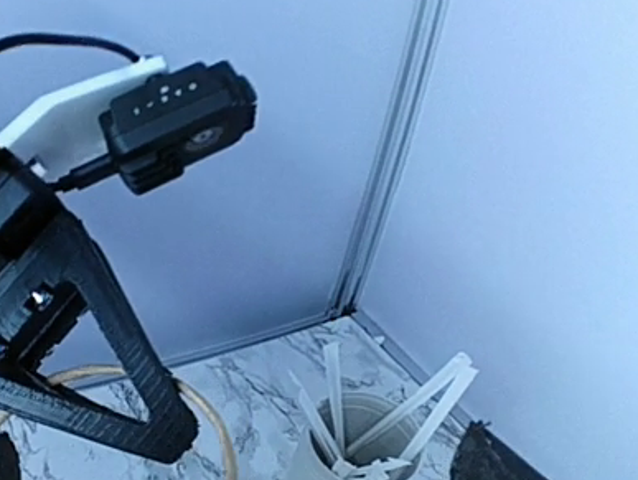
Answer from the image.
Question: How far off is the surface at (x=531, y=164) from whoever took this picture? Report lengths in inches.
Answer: 24.3 in

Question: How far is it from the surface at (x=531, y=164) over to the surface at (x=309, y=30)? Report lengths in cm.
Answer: 29.3 cm

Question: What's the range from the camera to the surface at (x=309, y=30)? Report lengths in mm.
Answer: 600 mm

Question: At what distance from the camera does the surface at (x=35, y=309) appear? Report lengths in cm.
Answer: 15.2 cm

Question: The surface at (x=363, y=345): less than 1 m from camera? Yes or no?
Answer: yes

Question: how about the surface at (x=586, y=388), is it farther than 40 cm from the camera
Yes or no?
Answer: yes

